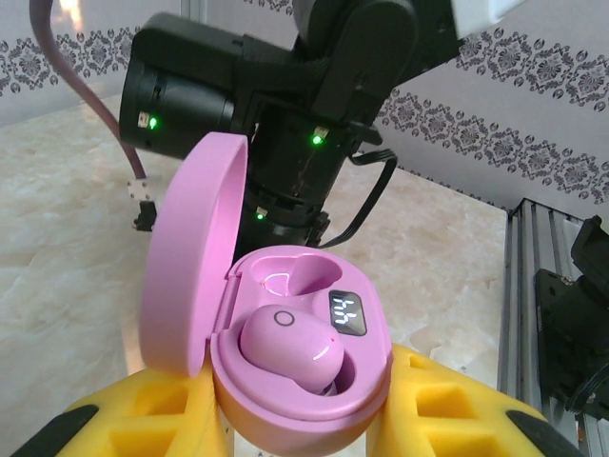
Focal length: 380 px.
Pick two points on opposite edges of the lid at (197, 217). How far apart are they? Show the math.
Physical size ≈ 4.7 cm
Endpoints: (167, 369), (214, 133)
Size in pixels = √((214 - 167)² + (369 - 133)²) = 241 px
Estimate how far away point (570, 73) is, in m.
0.552
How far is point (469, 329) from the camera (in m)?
0.398
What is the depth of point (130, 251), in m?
0.393
